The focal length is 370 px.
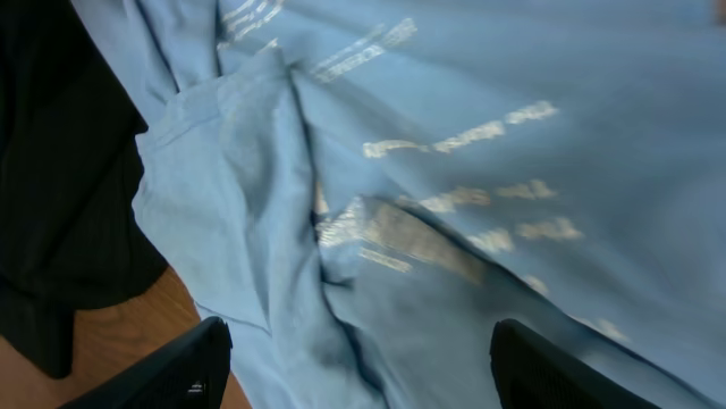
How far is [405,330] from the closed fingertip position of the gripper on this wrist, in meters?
0.096

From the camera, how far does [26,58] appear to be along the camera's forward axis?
0.338 metres

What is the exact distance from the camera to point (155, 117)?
248 millimetres

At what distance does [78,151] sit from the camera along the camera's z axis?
0.978 ft

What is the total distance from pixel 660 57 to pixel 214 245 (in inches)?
9.79

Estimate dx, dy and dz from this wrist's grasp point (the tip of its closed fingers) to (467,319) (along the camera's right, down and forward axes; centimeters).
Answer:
(5.0, 1.9, 7.5)

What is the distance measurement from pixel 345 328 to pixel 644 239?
0.466ft

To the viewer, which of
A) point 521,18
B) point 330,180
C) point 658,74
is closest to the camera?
point 658,74

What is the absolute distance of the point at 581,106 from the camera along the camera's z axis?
0.150 metres

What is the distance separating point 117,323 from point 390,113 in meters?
0.275

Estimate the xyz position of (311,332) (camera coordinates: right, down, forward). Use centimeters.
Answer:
(-2.6, 6.9, 19.7)

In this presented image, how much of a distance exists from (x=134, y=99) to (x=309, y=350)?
0.207m

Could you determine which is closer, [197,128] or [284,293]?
[284,293]

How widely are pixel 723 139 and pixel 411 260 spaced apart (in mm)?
128

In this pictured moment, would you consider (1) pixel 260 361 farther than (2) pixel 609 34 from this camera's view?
Yes

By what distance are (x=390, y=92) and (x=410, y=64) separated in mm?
17

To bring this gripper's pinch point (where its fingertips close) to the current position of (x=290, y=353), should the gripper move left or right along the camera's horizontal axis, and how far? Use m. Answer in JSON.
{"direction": "left", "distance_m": 0.037}

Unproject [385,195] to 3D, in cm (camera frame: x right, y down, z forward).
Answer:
(1.3, -0.4, 18.9)

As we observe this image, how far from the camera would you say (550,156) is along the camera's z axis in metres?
0.155

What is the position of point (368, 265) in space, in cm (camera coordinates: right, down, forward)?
(0.4, 3.3, 19.3)

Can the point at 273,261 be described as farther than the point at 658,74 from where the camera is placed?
Yes

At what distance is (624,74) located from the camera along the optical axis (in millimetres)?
144

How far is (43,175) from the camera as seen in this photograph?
12.84 inches

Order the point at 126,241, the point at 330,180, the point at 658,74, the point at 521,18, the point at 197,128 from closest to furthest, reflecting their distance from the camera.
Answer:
1. the point at 658,74
2. the point at 521,18
3. the point at 330,180
4. the point at 197,128
5. the point at 126,241

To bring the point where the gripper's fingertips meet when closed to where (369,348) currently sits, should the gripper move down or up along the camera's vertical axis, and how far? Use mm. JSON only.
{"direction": "down", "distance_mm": 41}

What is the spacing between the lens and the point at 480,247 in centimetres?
16.8

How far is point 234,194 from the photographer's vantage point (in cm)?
23.0
